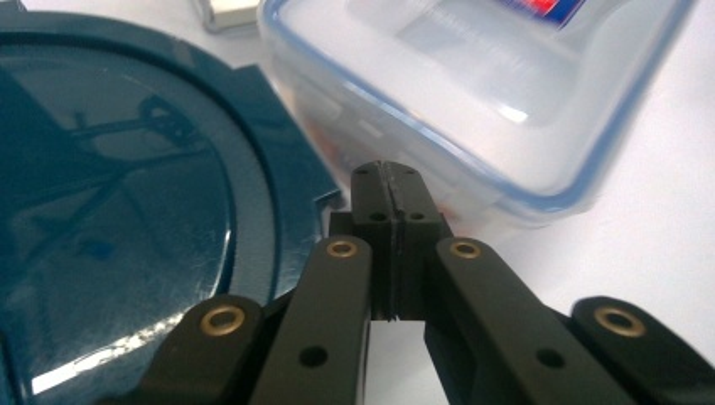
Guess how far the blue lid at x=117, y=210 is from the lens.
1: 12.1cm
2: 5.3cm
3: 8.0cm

1

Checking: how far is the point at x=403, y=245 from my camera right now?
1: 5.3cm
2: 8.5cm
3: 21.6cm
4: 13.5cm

2

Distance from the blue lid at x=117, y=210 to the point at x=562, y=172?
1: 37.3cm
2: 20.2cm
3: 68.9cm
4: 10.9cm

2

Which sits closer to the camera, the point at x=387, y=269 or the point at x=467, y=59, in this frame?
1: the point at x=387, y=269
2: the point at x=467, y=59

1

